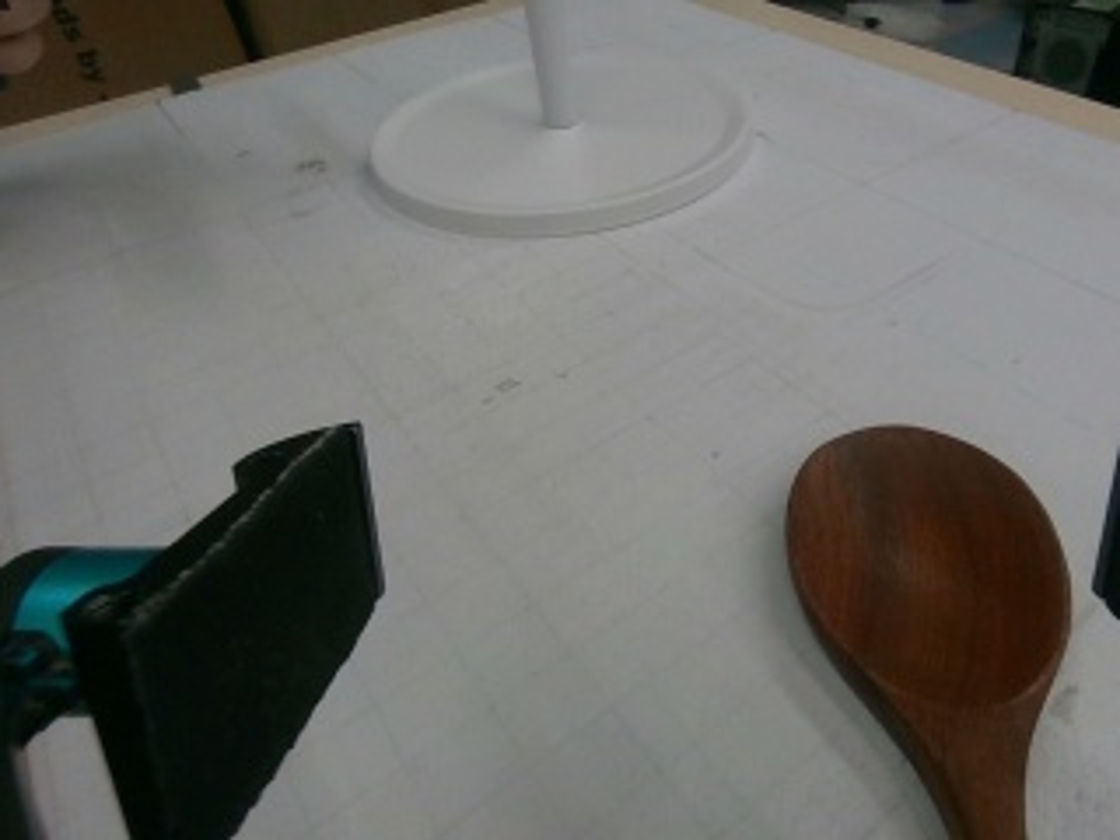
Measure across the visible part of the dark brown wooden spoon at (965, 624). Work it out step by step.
Real size: about 8.9 cm
Opposite edges: (839, 439), (1034, 726)
Size in pixels = sqrt((1034 - 839)^2 + (726 - 439)^2) = 347 px
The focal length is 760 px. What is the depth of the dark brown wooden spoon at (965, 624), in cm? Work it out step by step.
Depth = focal length * real size / size in pixels = 760 * 8.9 / 347 = 19.5 cm
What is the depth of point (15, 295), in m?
0.343
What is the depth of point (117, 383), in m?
0.293
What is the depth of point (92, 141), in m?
0.462
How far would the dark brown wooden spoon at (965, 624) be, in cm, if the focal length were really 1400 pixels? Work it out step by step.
Depth = focal length * real size / size in pixels = 1400 * 8.9 / 347 = 35.9 cm
